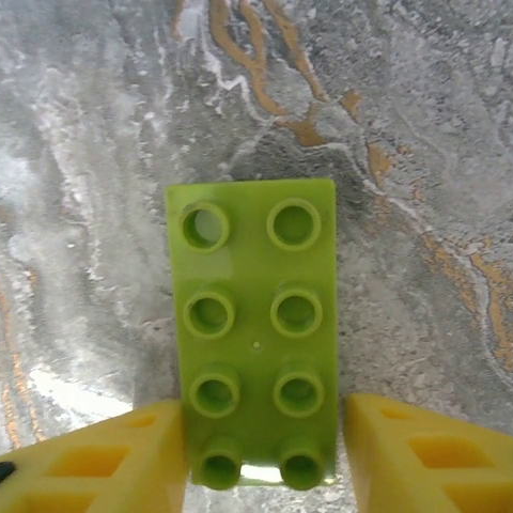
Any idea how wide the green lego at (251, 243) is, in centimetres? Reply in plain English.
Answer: A gripper closing on the green lego at (251, 243) needs an opening of about 3.1 centimetres.
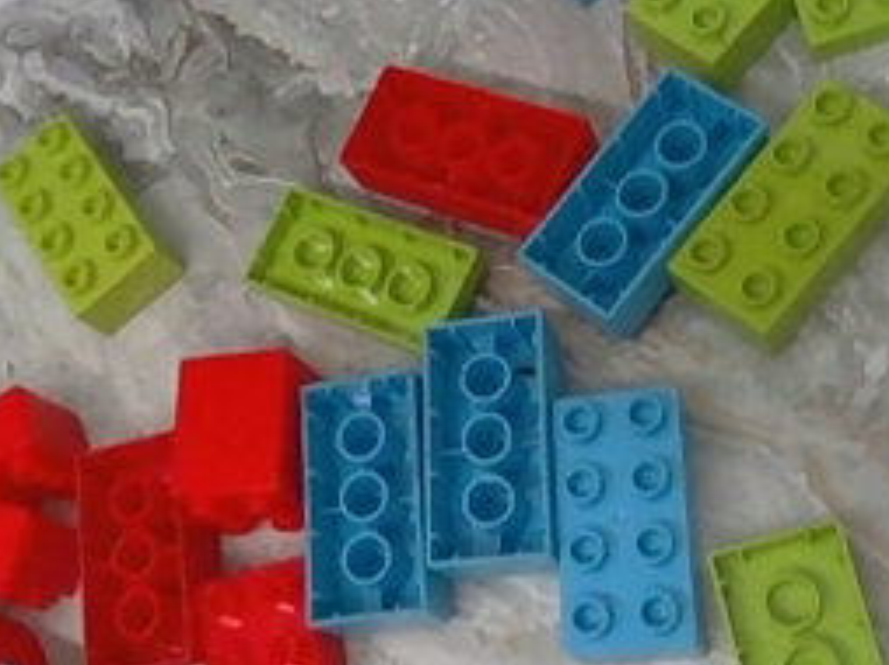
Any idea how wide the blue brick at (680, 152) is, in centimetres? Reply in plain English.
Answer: A gripper closing on the blue brick at (680, 152) needs an opening of about 3.1 centimetres.
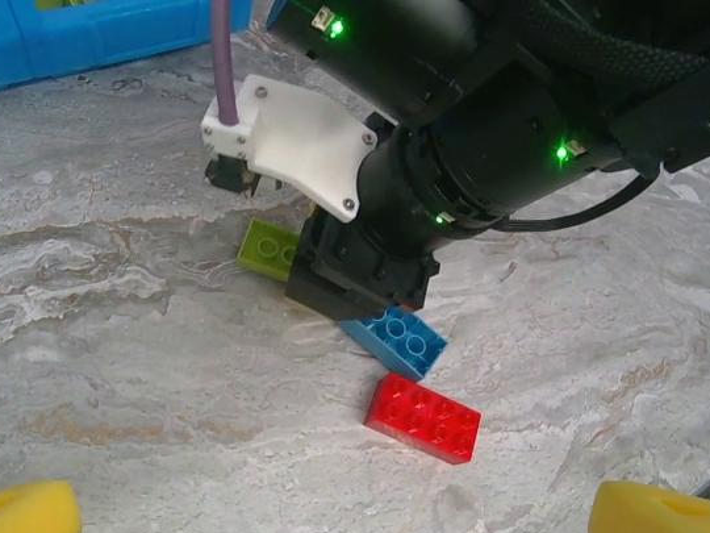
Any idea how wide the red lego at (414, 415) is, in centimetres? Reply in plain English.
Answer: A gripper closing on the red lego at (414, 415) needs an opening of about 3.5 centimetres.
